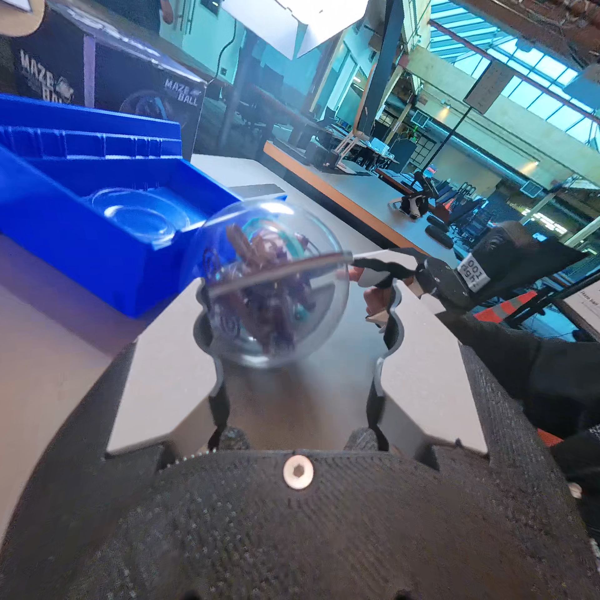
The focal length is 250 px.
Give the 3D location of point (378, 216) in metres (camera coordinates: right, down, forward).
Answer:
(0.252, -0.270, 0.809)

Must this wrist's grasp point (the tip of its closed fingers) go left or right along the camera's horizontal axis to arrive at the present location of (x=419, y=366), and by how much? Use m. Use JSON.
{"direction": "right", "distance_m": 0.037}

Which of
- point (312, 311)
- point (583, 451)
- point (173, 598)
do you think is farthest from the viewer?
point (583, 451)

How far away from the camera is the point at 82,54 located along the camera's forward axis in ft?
0.926

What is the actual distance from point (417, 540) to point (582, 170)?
24.251 ft

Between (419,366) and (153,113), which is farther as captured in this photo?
(153,113)

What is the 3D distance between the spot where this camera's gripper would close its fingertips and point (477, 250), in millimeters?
248

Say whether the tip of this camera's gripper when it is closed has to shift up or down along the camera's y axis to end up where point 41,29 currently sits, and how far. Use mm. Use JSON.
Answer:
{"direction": "up", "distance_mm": 302}

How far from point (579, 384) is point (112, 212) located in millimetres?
676

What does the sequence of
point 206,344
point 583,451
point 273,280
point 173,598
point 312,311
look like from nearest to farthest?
point 173,598, point 206,344, point 273,280, point 312,311, point 583,451

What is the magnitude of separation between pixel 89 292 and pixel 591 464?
1.783 ft

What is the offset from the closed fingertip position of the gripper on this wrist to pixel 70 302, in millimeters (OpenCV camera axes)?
(-208, 17, 76)

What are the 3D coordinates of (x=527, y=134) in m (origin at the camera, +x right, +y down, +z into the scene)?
(4.369, -3.184, 4.844)

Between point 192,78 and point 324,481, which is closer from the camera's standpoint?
point 324,481

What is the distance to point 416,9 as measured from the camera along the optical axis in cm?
476.8

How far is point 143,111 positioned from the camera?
0.364m

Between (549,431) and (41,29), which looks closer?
(41,29)

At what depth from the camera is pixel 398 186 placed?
2.783m

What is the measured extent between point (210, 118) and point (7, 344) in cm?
437.8

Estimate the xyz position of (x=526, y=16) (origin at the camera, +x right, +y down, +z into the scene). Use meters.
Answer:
(3.052, -3.824, 3.398)

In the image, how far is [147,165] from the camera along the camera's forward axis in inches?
15.31

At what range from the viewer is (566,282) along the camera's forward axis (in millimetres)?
3653

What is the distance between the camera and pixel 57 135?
10.61 inches

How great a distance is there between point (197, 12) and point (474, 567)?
247.09 inches

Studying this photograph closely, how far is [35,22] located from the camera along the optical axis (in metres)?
0.234

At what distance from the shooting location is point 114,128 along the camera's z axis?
0.322m

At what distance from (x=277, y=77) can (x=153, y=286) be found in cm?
461.7
